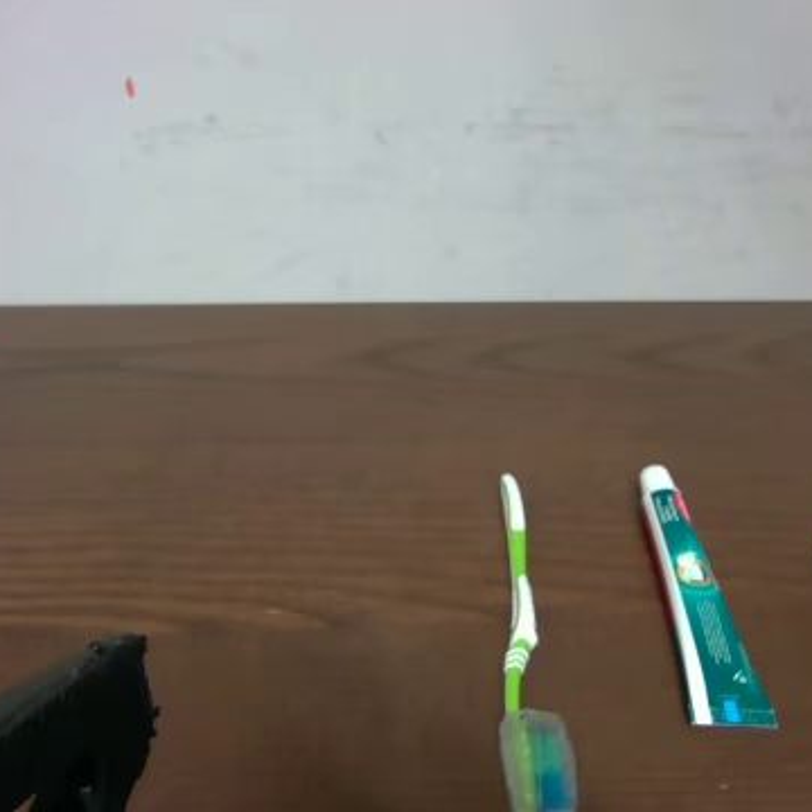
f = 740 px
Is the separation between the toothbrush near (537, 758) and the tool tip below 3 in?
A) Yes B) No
B)
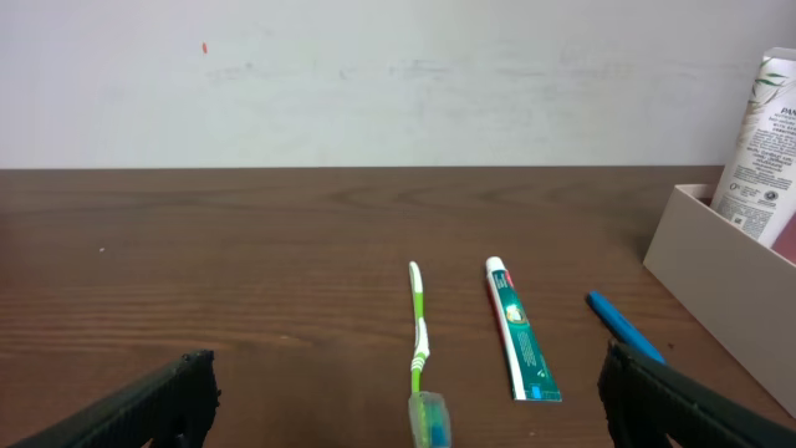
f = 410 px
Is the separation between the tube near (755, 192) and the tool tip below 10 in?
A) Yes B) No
B)
